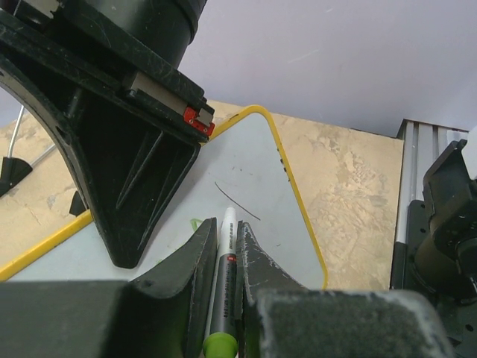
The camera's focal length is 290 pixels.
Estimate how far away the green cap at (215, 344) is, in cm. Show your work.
Actual size: about 1.0 cm
Edge pixels: (203, 344), (237, 344)
Apparent size = 237 - 203 = 34 px
Distance = focal length * actual size / apparent size = 290 * 1.0 / 34 = 8.5 cm
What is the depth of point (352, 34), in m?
0.452
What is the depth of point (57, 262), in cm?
14.2
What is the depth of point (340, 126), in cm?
56.4
